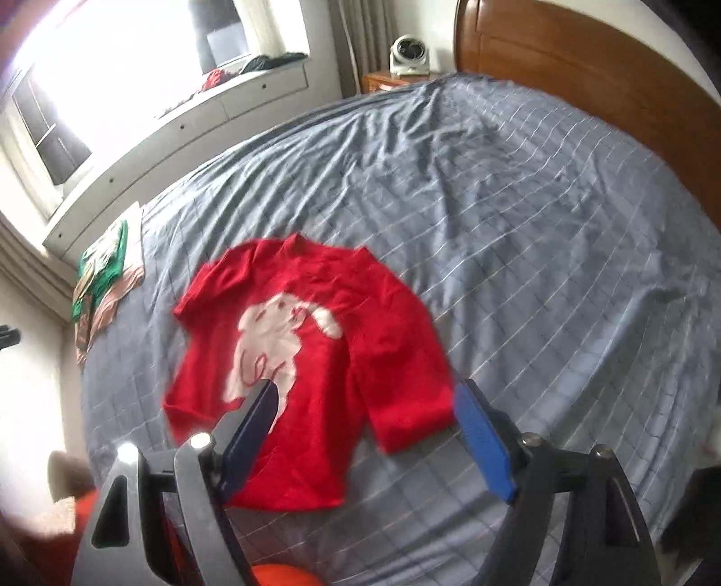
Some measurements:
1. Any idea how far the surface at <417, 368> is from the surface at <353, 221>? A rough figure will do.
12 in
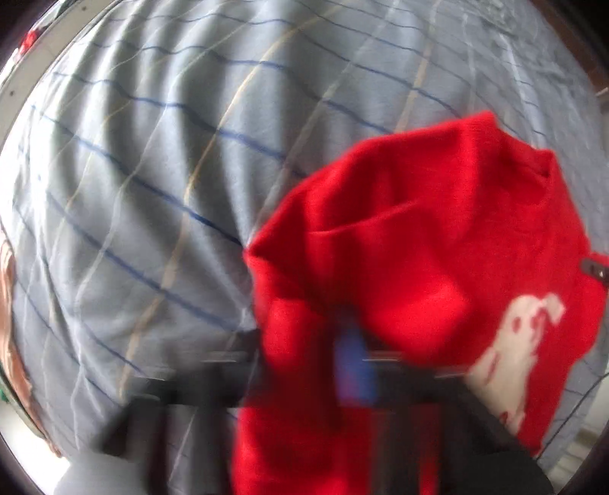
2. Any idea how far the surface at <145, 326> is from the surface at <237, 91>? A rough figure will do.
5 in
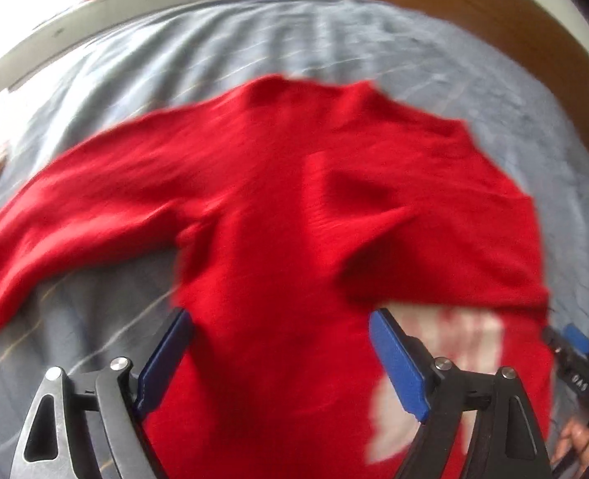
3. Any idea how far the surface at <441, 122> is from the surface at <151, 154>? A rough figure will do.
12 in
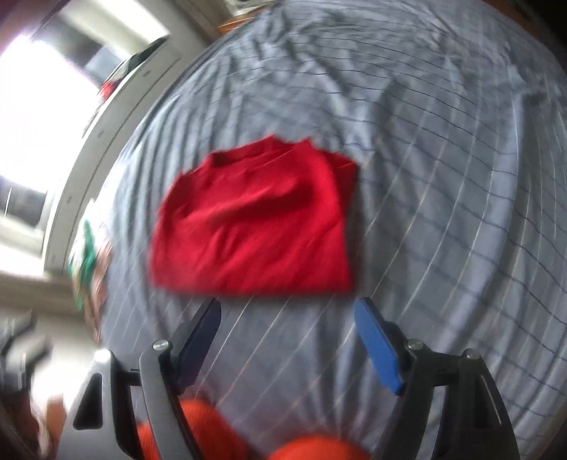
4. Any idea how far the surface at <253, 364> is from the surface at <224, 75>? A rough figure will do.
27 in
